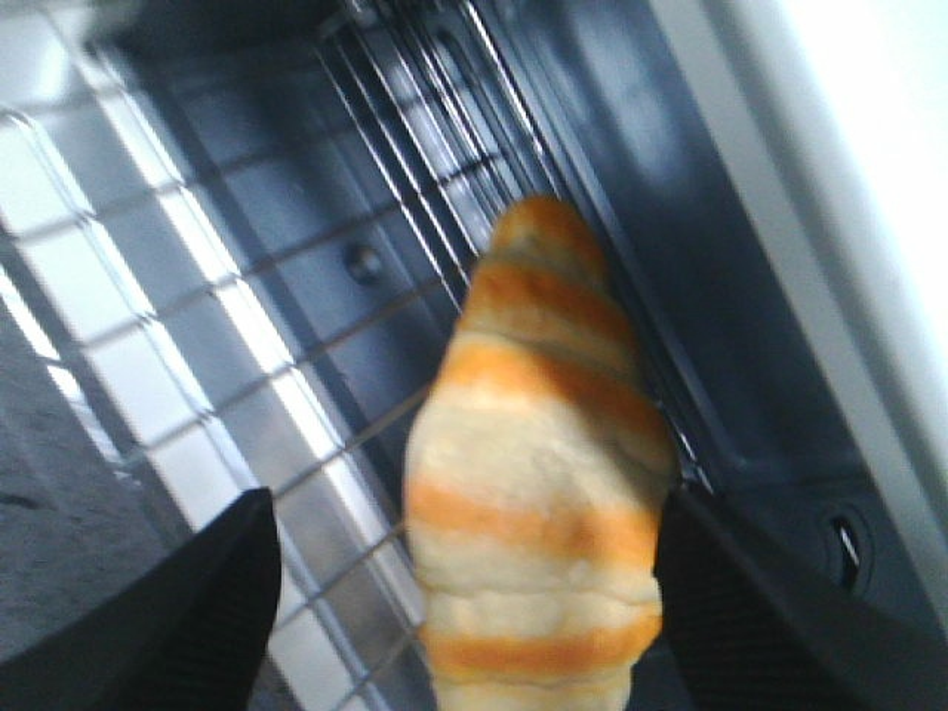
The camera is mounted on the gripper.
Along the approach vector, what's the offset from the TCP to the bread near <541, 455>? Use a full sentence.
The forward distance from the fingertips along the gripper's pointing direction to the bread near <541, 455> is 3.7 centimetres.
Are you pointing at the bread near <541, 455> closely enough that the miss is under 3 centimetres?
yes
